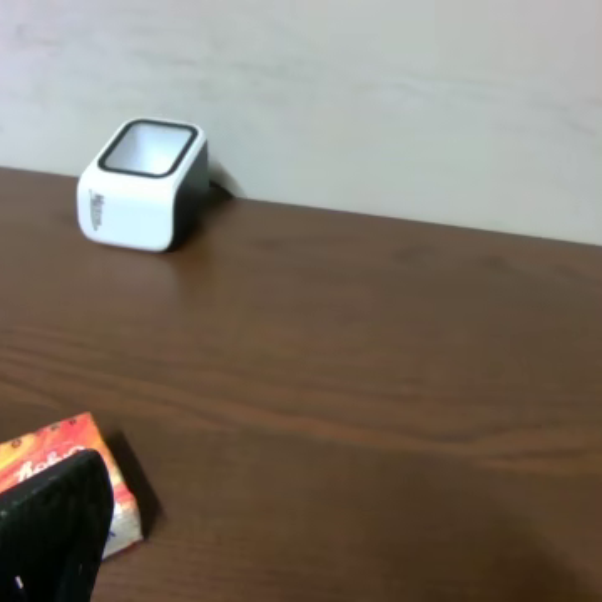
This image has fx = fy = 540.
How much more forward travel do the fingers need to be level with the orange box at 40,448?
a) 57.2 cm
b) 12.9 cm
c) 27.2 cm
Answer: b
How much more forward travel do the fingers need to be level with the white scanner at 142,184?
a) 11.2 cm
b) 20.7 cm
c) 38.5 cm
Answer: c
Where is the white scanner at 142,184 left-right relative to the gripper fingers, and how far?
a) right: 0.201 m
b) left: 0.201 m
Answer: b
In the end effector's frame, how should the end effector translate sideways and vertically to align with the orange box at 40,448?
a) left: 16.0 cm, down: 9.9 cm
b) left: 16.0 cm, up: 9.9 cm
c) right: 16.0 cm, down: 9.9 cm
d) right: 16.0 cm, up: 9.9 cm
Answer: a
